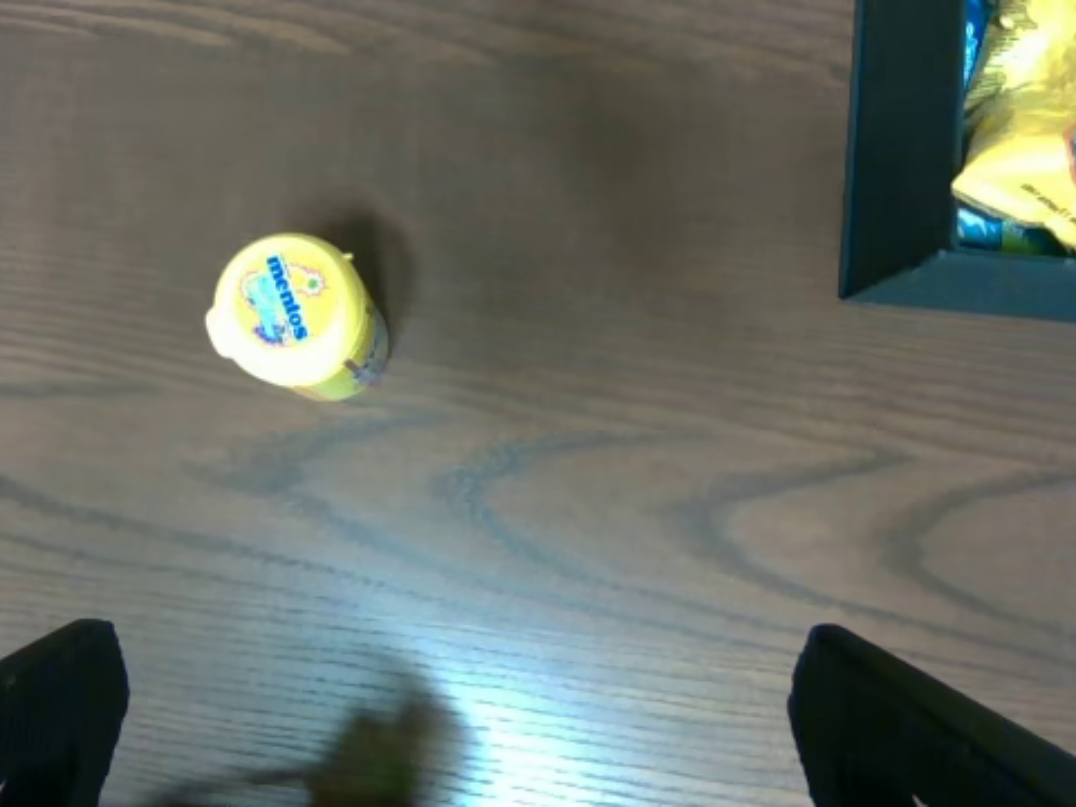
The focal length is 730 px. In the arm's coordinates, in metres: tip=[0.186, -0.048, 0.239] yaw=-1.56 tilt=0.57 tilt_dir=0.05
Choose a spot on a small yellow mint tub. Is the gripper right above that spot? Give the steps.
Small yellow mint tub: pixel (294, 317)
Spot straight below the gripper: (461, 535)
Gap right in the picture ~ -0.059 m
Gap up in the picture ~ 0.083 m
Picture right, in the arm's axes = (cos(yaw), sin(yaw)) = (cos(-1.56), sin(-1.56)) = (0.011, -1.000)
Picture up, in the arm's axes = (-sin(yaw), cos(yaw)) = (1.000, 0.011)
Move = gap right * picture right + gap up * picture up = -0.059 * (0.011, -1.000) + 0.083 * (1.000, 0.011) = (0.082, 0.060) m
New position = tip + move = (0.186, -0.048) + (0.082, 0.060) = (0.268, 0.012) m
Length of the move = sqrt(0.082**2 + 0.060**2) = 0.102 m
Lined up (within 0.02 m)? 0.102 >= 0.02, so no
